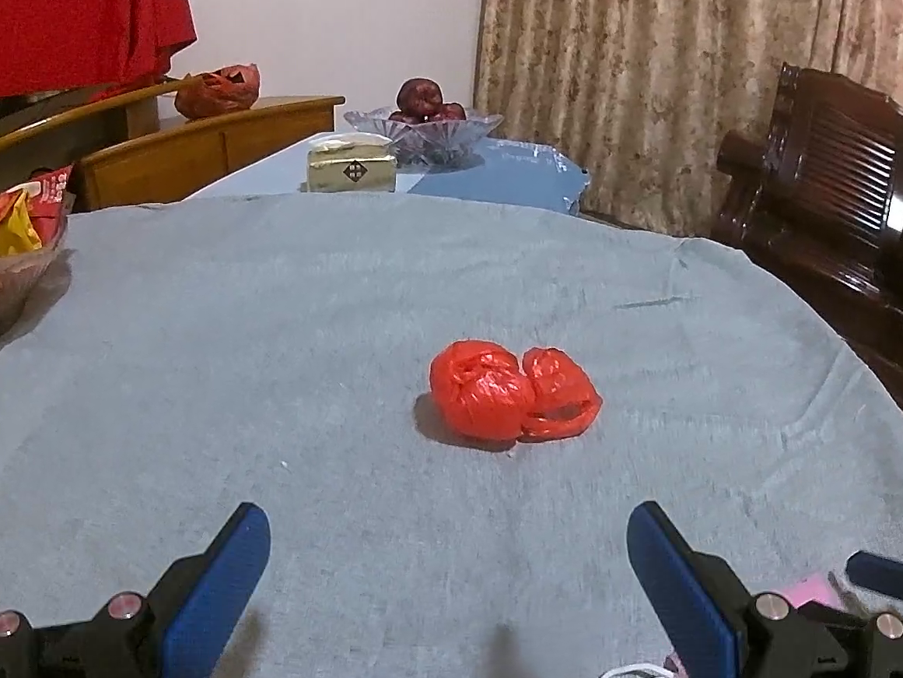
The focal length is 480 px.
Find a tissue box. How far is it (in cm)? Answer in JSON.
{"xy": [357, 161], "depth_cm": 56.5}
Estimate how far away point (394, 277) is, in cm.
39.5
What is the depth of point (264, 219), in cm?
49.8
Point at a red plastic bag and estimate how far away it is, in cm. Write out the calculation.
Position in the image: (482, 393)
Opposite edges: (510, 440), (518, 361)
Span in pixels = √((518 − 510)² + (440 − 361)²) = 79 px
Physical span ≈ 4.0 cm
Depth = focal length × physical span / span in pixels = 480 × 4.0 / 79 = 24.3 cm
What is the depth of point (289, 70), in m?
1.47
